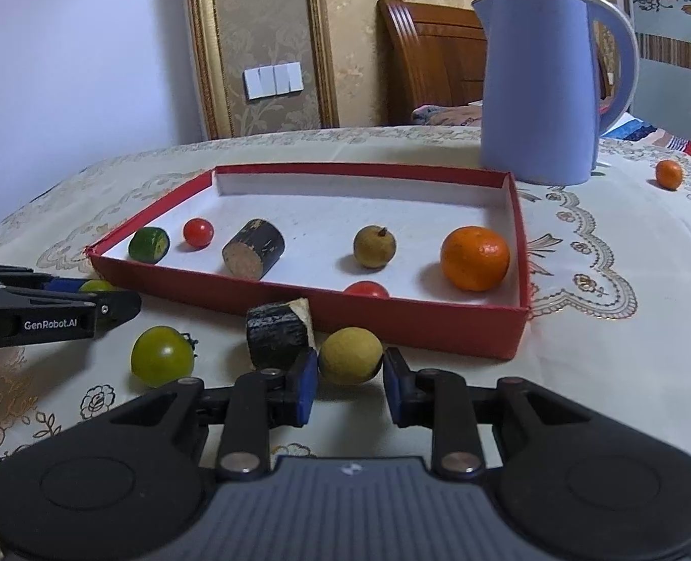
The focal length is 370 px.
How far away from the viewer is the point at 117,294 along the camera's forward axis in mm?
219

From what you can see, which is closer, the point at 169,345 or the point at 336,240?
the point at 169,345

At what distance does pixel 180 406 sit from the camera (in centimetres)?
7.6

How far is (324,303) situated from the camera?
18.9 centimetres

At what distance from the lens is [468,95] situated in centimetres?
125.2

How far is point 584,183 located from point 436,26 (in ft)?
3.606

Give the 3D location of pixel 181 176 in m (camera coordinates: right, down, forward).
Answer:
(-0.254, -0.159, 0.527)

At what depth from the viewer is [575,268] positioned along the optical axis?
0.235 metres

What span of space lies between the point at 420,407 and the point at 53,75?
1.174 m

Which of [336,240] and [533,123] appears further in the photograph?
[533,123]

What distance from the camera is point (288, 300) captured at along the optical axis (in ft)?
0.645

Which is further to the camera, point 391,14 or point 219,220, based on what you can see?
point 391,14

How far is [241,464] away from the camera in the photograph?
0.058m

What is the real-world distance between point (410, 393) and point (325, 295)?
0.094 metres

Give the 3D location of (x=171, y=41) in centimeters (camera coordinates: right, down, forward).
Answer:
(-50.8, -68.3, 83.6)

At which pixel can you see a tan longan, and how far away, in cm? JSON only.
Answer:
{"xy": [350, 356], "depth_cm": 14.0}

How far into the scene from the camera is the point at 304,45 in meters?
0.968

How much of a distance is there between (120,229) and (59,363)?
144 mm
